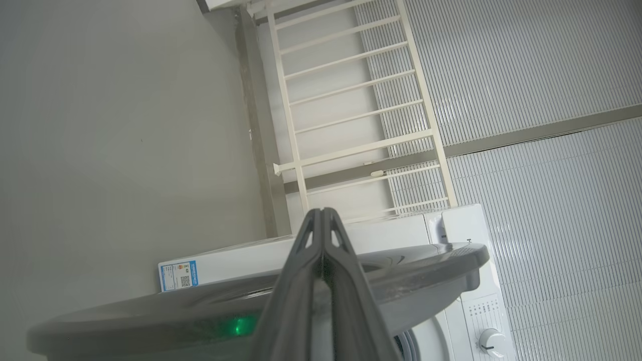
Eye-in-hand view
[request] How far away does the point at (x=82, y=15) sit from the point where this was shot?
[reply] It's roughly 571 mm from the lens.
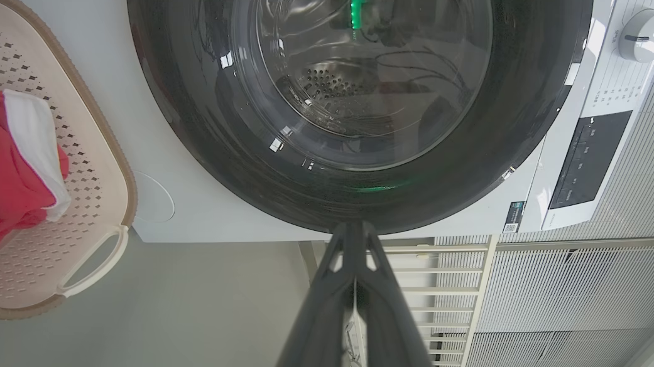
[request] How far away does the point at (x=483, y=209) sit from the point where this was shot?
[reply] It's roughly 466 mm from the lens.
